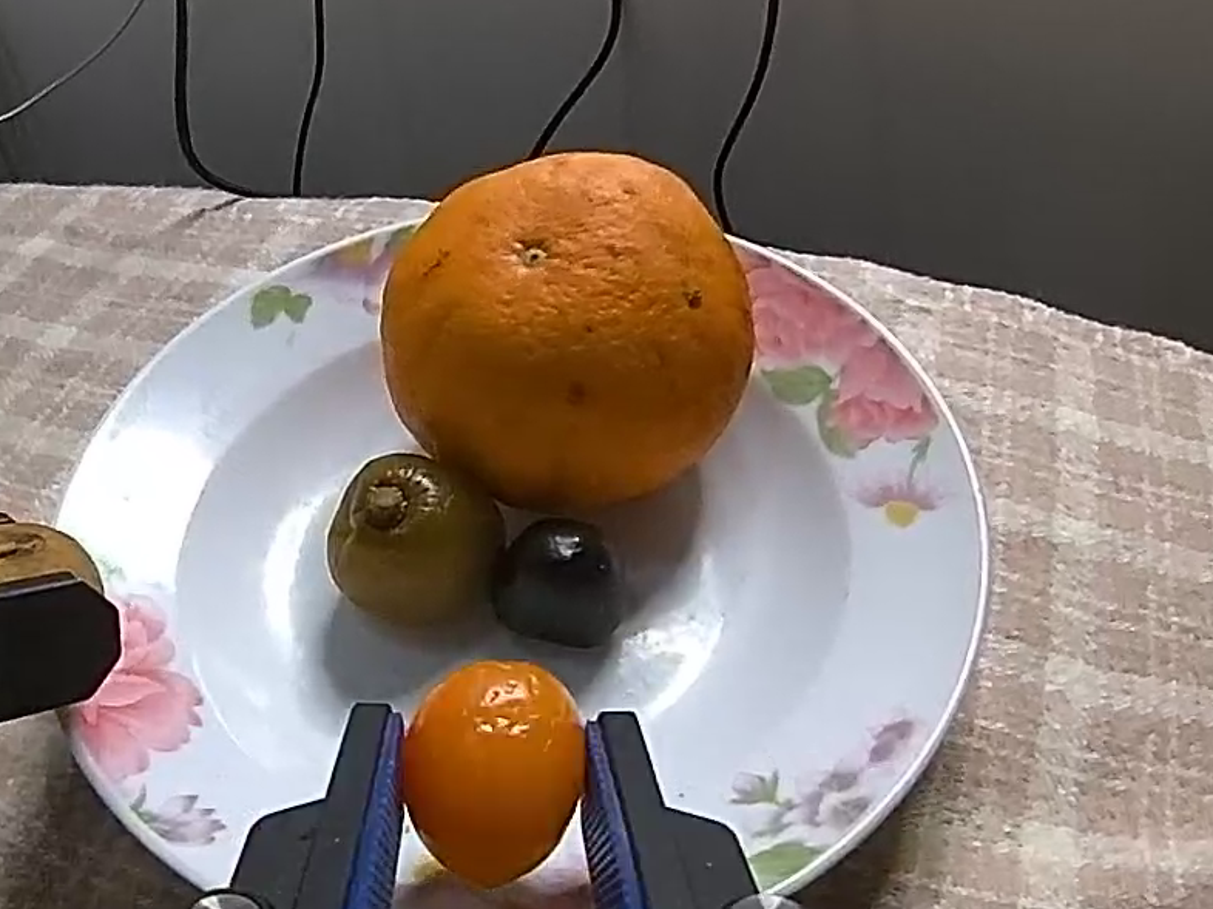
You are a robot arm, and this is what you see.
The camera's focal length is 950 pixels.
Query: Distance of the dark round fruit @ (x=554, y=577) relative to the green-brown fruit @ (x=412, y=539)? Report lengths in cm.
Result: around 2.6 cm
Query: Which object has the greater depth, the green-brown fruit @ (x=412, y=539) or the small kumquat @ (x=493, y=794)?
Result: the green-brown fruit
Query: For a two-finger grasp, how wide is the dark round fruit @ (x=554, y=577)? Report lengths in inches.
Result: around 0.9 in
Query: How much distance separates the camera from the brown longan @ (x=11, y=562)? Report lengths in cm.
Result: around 12.6 cm
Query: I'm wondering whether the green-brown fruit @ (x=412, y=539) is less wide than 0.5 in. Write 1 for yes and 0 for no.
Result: 0
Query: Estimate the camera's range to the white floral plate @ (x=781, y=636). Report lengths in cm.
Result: around 16.6 cm
